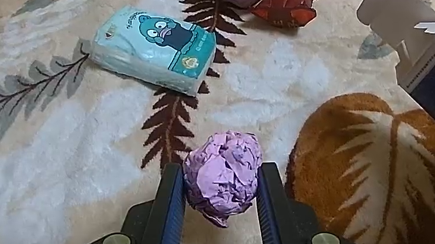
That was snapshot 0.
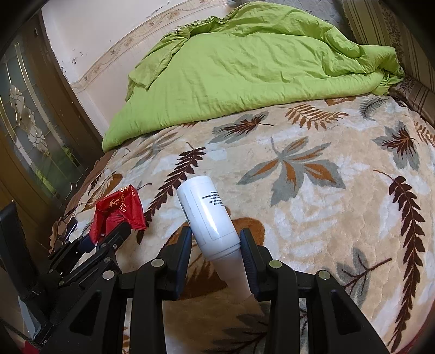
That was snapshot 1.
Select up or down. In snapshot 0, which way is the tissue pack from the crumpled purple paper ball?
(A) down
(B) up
(B)
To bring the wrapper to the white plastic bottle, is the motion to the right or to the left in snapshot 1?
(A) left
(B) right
(B)
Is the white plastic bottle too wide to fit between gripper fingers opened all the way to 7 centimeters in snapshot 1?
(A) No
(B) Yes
(A)
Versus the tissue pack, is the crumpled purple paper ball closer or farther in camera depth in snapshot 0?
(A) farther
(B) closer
(B)
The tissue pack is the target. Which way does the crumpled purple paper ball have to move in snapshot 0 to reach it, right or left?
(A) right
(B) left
(B)
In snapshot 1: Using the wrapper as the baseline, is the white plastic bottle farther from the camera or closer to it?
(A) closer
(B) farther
(A)
